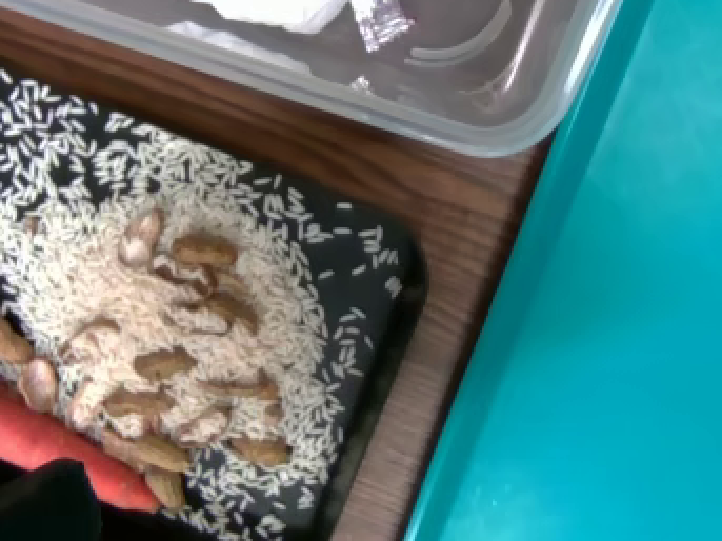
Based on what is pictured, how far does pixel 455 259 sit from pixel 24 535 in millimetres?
202

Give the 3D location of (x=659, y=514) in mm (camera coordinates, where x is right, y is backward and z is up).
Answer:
(125, -277, -102)

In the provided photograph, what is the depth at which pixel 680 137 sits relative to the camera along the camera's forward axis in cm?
24.0

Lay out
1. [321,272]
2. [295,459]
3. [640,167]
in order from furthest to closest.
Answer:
[295,459]
[321,272]
[640,167]

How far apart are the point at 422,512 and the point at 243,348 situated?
10.3 cm

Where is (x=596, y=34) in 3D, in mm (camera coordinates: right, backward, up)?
(76, -211, 75)

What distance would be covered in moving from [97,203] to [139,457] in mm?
110

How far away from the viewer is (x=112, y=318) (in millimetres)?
288

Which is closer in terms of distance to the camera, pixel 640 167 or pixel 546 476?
pixel 640 167

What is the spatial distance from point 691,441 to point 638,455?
0.071 feet

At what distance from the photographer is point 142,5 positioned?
0.843ft

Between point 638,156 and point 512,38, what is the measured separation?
64 mm

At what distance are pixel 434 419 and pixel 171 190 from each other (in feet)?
0.464

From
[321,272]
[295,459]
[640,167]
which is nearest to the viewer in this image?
[640,167]

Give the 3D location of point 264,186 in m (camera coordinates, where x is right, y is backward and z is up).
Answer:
(-0.037, -0.271, 0.033)

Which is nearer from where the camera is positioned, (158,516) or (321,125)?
(321,125)

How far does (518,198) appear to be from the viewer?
0.257m

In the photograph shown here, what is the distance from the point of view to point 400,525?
0.302 m

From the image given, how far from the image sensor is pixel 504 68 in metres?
0.244

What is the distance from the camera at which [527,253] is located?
0.259m

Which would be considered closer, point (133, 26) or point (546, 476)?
point (133, 26)

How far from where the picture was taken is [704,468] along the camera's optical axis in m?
0.268

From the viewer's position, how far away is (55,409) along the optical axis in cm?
30.7
